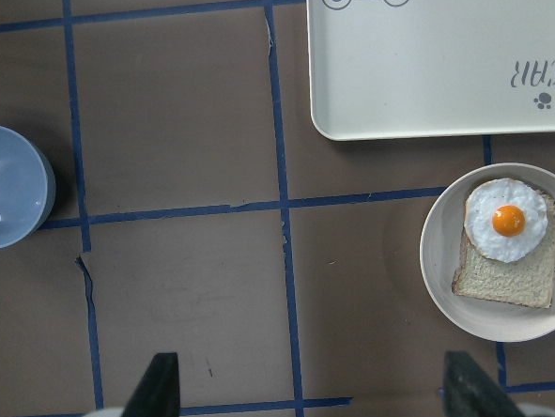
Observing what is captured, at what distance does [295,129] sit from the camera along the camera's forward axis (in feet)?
1.69

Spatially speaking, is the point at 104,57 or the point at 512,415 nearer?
the point at 512,415

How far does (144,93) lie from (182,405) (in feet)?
1.24

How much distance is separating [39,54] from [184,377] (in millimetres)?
426

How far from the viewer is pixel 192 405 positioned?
523 millimetres

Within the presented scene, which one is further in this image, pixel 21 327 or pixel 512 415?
pixel 21 327

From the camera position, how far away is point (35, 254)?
52.5cm

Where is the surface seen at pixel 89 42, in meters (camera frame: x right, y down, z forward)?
(-0.225, -0.198, 0.518)

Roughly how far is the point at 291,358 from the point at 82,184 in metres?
0.33

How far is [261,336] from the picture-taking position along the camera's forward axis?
1.704 feet

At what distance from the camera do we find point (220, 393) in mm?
522

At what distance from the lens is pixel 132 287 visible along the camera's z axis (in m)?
0.52

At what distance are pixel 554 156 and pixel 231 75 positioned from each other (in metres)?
0.39

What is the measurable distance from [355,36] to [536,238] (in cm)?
30.6

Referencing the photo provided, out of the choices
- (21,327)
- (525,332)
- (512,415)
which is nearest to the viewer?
(512,415)

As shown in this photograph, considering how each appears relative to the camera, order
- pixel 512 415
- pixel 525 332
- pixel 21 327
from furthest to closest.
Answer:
pixel 21 327
pixel 525 332
pixel 512 415

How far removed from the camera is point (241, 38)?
513 millimetres

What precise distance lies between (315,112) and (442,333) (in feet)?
0.98

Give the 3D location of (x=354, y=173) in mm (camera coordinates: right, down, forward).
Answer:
(91, -41, 513)

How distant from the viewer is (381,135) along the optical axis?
0.51 m

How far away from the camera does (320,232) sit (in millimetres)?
515

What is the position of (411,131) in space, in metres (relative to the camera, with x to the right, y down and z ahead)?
(0.156, -0.089, 0.508)
